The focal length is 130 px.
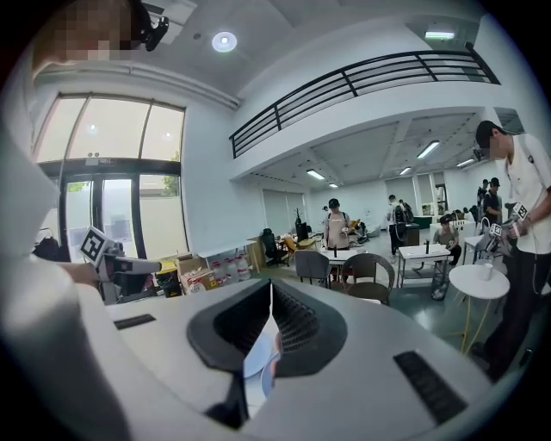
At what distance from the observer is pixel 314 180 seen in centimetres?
547.2

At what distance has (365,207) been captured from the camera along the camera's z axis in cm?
532.0

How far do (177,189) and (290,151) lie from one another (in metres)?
2.614

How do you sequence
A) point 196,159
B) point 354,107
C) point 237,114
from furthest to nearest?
point 237,114 → point 196,159 → point 354,107

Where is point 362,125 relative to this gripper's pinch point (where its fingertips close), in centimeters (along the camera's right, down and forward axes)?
(128.6, -138.7, 132.9)

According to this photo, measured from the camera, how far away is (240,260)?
2.641m

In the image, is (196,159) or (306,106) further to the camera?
(196,159)

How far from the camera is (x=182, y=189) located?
2.483 m

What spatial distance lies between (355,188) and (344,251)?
15.429 ft

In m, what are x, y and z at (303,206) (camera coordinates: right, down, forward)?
(1.479, -0.541, 6.396)

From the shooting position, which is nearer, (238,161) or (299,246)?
(238,161)

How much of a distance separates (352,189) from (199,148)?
6.265 metres

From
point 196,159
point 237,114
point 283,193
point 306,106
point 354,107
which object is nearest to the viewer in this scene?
point 354,107

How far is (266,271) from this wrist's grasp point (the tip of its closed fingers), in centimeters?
345.9

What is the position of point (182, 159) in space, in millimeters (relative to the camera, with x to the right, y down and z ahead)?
(-2037, -1283, 2418)

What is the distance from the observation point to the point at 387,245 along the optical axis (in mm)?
3471

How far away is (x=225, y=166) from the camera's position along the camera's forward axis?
3.218 m

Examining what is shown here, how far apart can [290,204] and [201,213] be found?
13.250ft

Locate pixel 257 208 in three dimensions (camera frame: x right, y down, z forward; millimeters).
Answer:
(-508, -285, 4045)

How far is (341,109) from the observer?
1490mm

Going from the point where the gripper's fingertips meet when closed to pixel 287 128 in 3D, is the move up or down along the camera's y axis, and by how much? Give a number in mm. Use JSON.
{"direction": "up", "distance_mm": 1629}

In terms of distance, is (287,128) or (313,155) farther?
(313,155)

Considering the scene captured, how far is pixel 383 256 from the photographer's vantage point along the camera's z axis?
2.849 meters

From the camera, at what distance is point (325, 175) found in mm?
4713

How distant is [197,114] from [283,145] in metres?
2.684

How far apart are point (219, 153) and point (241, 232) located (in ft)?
7.262

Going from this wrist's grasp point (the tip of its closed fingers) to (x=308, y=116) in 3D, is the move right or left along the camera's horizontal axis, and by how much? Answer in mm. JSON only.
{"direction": "right", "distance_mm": 580}
